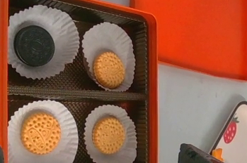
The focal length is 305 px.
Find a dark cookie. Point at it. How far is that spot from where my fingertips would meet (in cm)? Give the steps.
Where the fingertips would meet: pixel (90, 150), depth ≈ 14.9 cm
Dark cookie: pixel (35, 46), depth ≈ 34.1 cm
Ahead = object depth - fingertip depth = 34.1 - 14.9 = 19.2 cm
Right of the fingertips ≈ -6.4 cm
Down from the fingertips ≈ -9.6 cm
Distance = sqrt(ahead^2 + right^2 + down^2) = sqrt(19.2^2 + (-6.4)^2 + (-9.6)^2) = 22.4 cm
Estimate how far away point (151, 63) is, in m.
0.397
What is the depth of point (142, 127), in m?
0.405
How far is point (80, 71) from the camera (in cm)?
38.6
